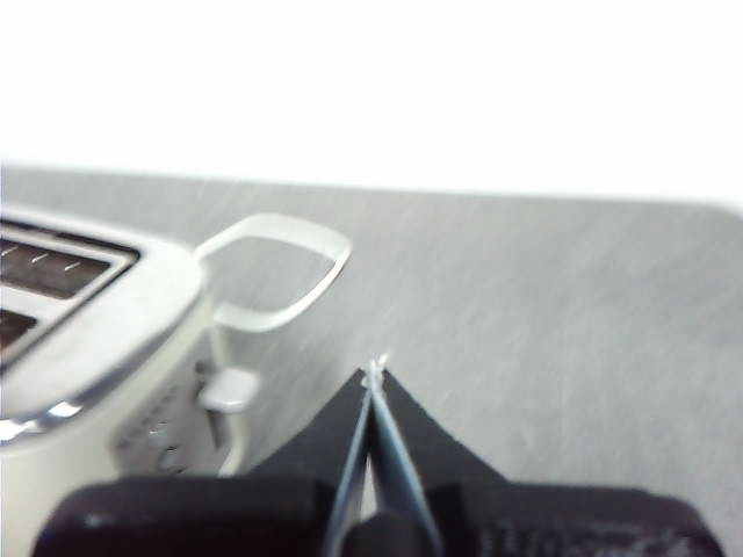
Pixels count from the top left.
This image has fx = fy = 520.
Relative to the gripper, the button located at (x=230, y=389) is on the left.
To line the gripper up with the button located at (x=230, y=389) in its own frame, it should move 3.3 in to the left and 3.7 in down.
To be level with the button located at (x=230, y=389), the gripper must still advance 5.5 in.
